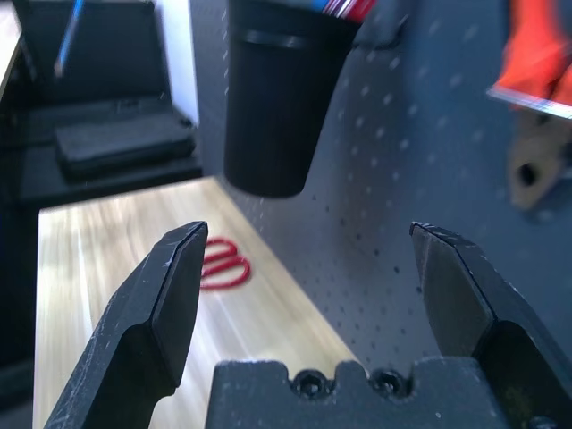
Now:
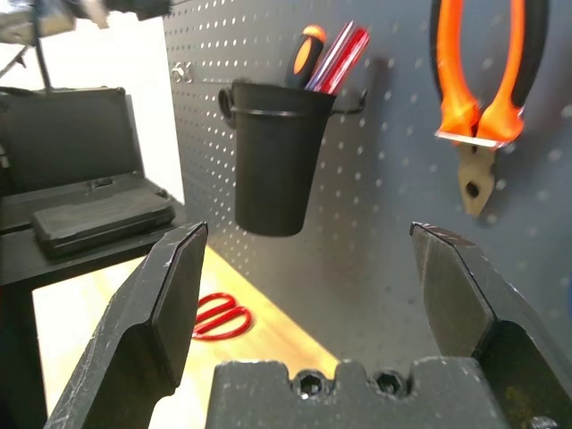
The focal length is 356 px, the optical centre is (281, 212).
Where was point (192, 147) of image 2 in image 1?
[209, 75]
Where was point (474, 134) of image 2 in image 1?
[549, 95]
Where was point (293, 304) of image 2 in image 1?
[296, 262]
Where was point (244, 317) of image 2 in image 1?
[243, 268]
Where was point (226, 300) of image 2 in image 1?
[227, 247]
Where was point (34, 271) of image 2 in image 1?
[52, 189]
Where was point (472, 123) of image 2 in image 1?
[549, 79]
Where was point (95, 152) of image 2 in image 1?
[122, 70]
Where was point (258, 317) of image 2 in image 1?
[257, 269]
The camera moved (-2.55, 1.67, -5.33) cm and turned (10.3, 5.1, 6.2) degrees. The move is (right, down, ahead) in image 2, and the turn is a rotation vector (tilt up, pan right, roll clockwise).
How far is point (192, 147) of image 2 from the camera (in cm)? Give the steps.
In image 1: (209, 75)
Lens distortion: small
With the camera's turn undone = (209, 75) rotated by (-10.3, -5.1, -6.2) degrees = (169, 152)
Parallax in x = 169 - 192 = -23 px
Pixels from centre = 169 - 281 = -112 px
Depth = (focal length × move right - pixels from centre × move ahead) / parallax = (356 × (-2.55) - (-112) × (-5.33)) / (-23) = (-907.8 - 596.96) / (-23) = -1504.76 / (-23) = 65.4 cm
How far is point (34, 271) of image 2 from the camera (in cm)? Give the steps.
In image 1: (52, 189)
Lens distortion: small
With the camera's turn undone = (52, 189) rotated by (-10.3, -5.1, -6.2) degrees = (4, 282)
Parallax in x = 4 - 34 = -30 px
Pixels from centre = 4 - 281 = -277 px
Depth = (focal length × move right - pixels from centre × move ahead) / parallax = (356 × (-2.55) - (-277) × (-5.33)) / (-30) = (-907.8 - 1476.41) / (-30) = -2384.21 / (-30) = 79.5 cm
